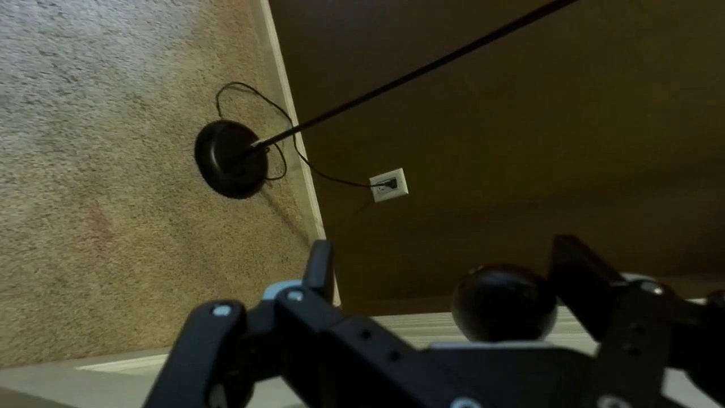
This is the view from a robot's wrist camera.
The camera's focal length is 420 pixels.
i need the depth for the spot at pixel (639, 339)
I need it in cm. 8.9 centimeters
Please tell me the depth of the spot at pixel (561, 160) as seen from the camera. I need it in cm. 86.6 centimeters
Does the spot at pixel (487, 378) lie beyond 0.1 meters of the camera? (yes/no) no
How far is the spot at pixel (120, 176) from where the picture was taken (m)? 0.920 meters
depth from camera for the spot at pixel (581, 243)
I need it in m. 0.148 meters
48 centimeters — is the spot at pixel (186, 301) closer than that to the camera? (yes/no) no
